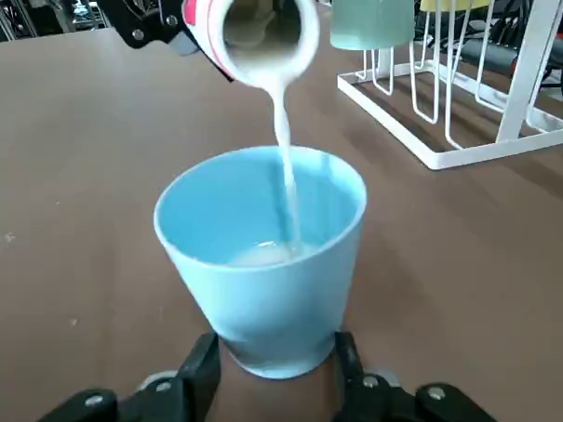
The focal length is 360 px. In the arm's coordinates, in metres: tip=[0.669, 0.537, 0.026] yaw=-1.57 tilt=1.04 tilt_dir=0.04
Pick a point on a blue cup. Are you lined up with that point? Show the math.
Blue cup: pixel (262, 255)
Spot straight below the gripper: (283, 367)
Error right in the picture ≈ -0.008 m
Error up in the picture ≈ 0.037 m
Picture right, in the arm's axes = (cos(yaw), sin(yaw)) = (cos(-1.57), sin(-1.57)) = (0.001, -1.000)
Picture up, in the arm's axes = (-sin(yaw), cos(yaw)) = (1.000, 0.001)
Move = error right × picture right + error up × picture up = -0.008 × (0.001, -1.000) + 0.037 × (1.000, 0.001) = (0.037, 0.008) m
Target = tip + move = (0.669, 0.537) + (0.037, 0.008) = (0.706, 0.545) m
Length of the move = √(0.037² + 0.008²) = 0.038 m
Lined up (within 0.02 m)? 0.038 ≥ 0.02, so no
